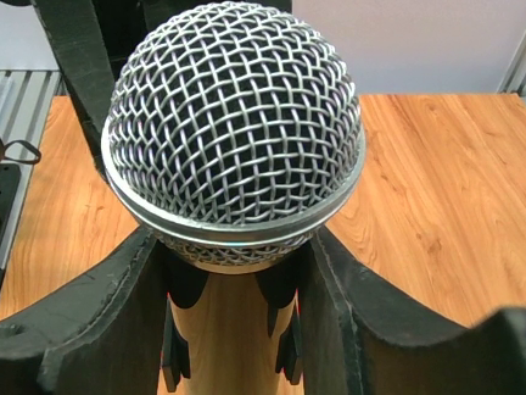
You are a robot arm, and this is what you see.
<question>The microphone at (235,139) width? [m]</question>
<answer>0.047</answer>
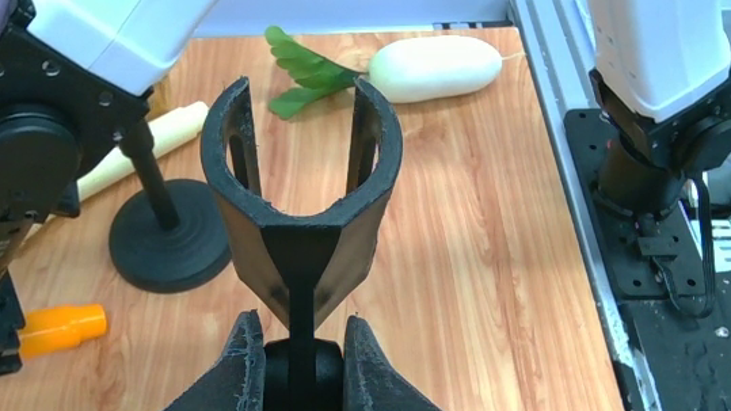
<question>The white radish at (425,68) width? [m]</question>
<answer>0.057</answer>
